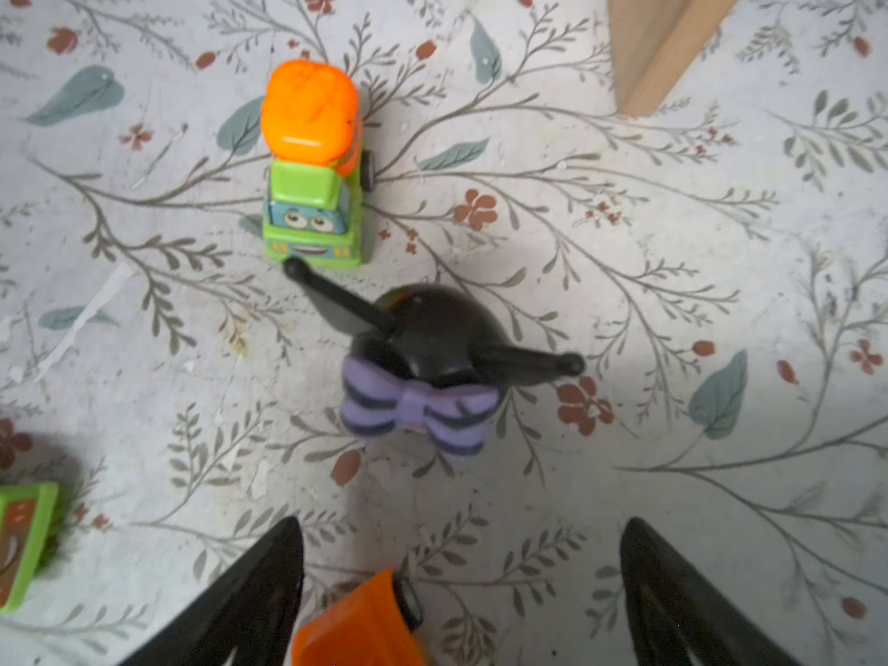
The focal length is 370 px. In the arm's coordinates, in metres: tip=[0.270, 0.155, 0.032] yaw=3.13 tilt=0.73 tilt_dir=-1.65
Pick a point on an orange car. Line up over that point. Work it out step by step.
Orange car: pixel (362, 625)
Where the gripper would land: (455, 516)
Error right in the picture: about -0.023 m
Error up in the picture: about -0.017 m
Picture right, in the arm's axes = (cos(yaw), sin(yaw)) = (cos(3.13), sin(3.13)) = (-1.000, 0.012)
Picture up, in the arm's axes = (-sin(yaw), cos(yaw)) = (-0.012, -1.000)
Move = error right * picture right + error up * picture up = -0.023 * (-1.000, 0.012) + (-0.017) * (-0.012, -1.000) = (0.023, 0.017) m
Goal = tip + move = (0.270, 0.155) + (0.023, 0.017) = (0.293, 0.172) m
Distance to move = sqrt(0.023^2 + 0.017^2) = 0.029 m
Lined up before the move (within 0.02 m)? 0.029 >= 0.02, so no
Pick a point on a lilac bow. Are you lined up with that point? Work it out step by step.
Lilac bow: pixel (412, 404)
Where the gripper would land: (455, 516)
Error right in the picture: about -0.009 m
Error up in the picture: about 0.029 m
Picture right, in the arm's axes = (cos(yaw), sin(yaw)) = (cos(3.13), sin(3.13)) = (-1.000, 0.012)
Picture up, in the arm's axes = (-sin(yaw), cos(yaw)) = (-0.012, -1.000)
Move = error right * picture right + error up * picture up = -0.009 * (-1.000, 0.012) + 0.029 * (-0.012, -1.000) = (0.009, -0.029) m
Goal = tip + move = (0.270, 0.155) + (0.009, -0.029) = (0.279, 0.126) m
Distance to move = sqrt(0.009^2 + (-0.029)^2) = 0.030 m
Lined up (within 0.02 m)? 0.030 >= 0.02, so no
